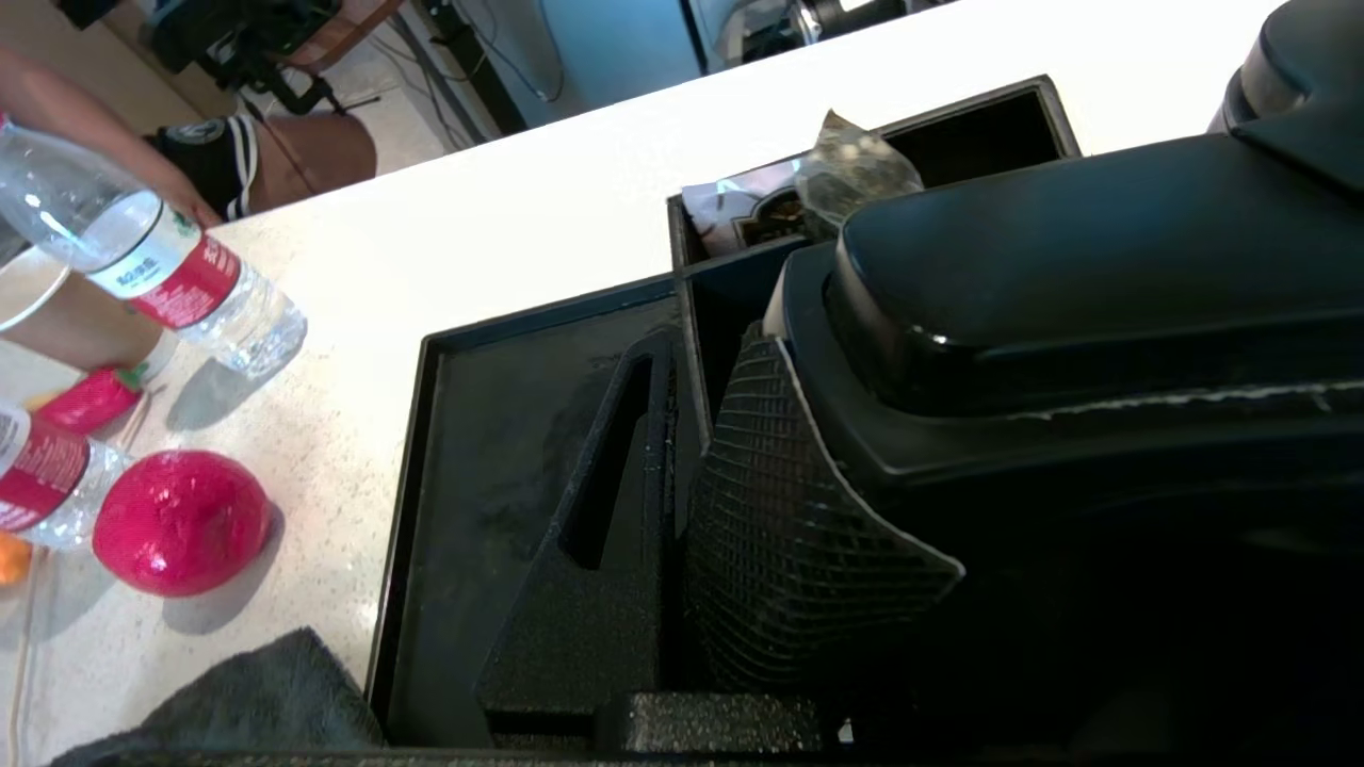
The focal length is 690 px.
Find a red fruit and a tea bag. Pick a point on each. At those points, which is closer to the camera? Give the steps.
Red fruit: pixel (182, 523), depth ≈ 35.6 cm
Tea bag: pixel (855, 172), depth ≈ 26.0 cm
Depths: 26.0 < 35.6
Answer: tea bag
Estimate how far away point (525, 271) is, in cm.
45.9
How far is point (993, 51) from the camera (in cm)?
42.0
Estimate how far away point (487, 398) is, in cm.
40.9
